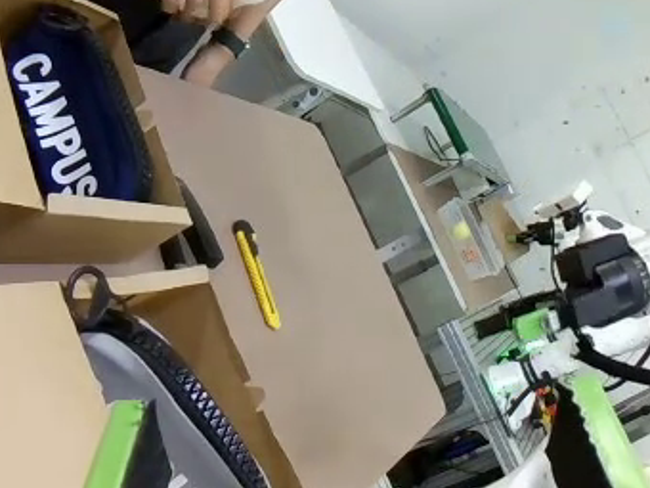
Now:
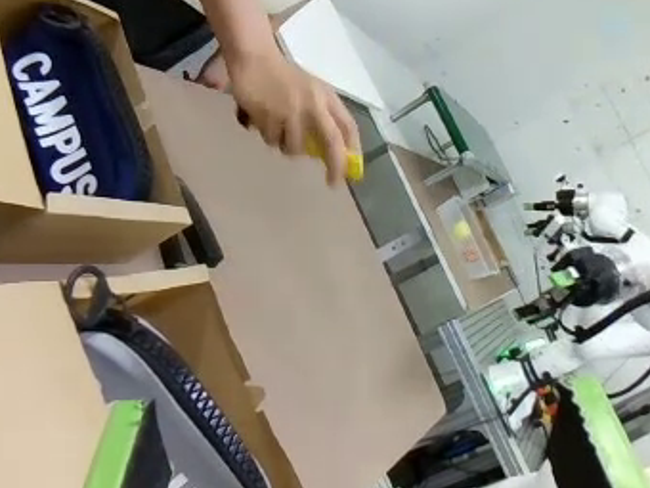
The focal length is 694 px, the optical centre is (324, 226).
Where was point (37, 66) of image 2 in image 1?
[37, 66]
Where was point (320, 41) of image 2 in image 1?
[317, 41]
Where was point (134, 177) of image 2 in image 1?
[134, 177]
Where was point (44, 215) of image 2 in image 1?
[45, 215]
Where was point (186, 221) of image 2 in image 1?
[186, 221]
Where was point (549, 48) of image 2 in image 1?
[549, 49]
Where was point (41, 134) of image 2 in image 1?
[41, 135]
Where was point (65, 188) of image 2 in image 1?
[66, 189]
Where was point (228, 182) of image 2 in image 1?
[228, 183]
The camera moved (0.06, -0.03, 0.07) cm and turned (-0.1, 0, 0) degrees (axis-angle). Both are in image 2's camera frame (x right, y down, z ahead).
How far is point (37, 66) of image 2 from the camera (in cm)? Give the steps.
In image 1: (37, 66)
Lens distortion: too large to triangulate
Estimated depth ≈ 57.0 cm
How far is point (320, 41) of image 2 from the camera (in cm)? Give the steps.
In image 1: (317, 41)
Lens distortion: small
With the camera's turn undone = (317, 41) rotated by (0.1, 0, 0) degrees = (317, 40)
Shift in x = 317 - 320 = -3 px, too small to triangulate
Estimated depth ≈ 191.2 cm
